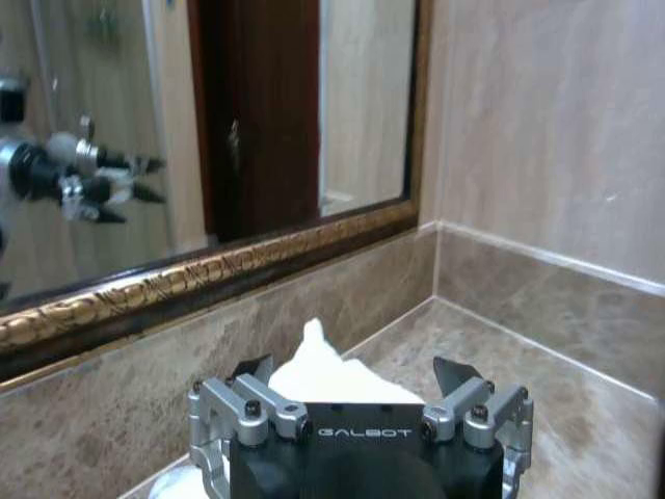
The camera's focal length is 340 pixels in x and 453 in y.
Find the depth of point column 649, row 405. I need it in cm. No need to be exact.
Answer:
47 cm
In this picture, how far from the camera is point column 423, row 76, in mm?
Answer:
539 mm
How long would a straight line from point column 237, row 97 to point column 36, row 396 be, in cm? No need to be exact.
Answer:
115 cm
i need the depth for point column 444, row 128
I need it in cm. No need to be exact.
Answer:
64 cm
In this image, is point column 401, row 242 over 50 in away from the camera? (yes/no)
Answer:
no
